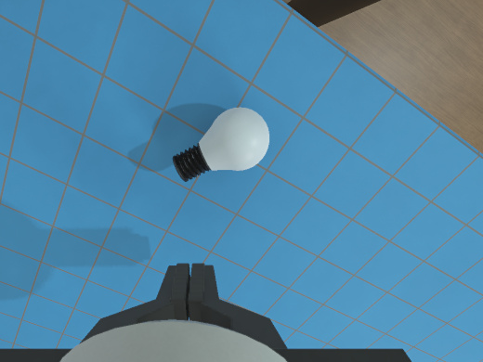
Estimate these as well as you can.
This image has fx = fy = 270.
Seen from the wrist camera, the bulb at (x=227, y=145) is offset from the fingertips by 1.4 centimeters to the right.
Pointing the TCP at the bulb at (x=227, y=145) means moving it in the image up.
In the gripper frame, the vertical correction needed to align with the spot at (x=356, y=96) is 7.2 centimeters up.
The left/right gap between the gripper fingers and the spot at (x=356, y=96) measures 6.6 centimeters to the right.
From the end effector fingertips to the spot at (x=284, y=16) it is 10.6 centimeters.
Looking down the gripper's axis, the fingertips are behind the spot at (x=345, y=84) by 2.5 centimeters.
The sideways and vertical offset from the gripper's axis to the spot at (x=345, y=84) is 6.1 centimeters to the right and 7.6 centimeters up.
